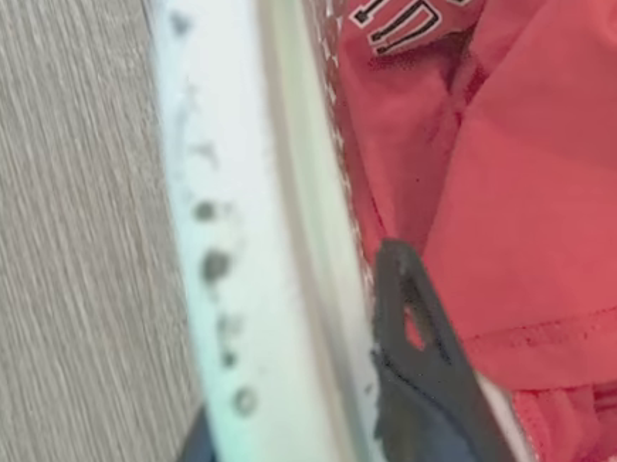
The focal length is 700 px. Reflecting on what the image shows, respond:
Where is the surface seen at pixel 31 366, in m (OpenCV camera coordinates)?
(-0.099, 0.048, 0.261)

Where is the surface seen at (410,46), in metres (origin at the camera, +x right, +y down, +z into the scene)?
(0.028, -0.051, 0.184)

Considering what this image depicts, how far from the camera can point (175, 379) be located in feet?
0.858

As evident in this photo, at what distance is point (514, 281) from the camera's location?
0.155m

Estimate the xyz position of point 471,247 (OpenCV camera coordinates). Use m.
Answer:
(0.037, 0.004, 0.156)

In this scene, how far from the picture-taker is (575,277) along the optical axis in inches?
6.01

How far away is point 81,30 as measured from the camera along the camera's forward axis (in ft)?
0.837

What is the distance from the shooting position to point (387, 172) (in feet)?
0.581

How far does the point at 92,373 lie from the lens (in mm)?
260

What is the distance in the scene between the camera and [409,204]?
177mm

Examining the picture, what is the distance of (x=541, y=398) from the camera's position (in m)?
0.164

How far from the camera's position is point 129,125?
0.841ft

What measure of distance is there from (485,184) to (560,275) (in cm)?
2.6
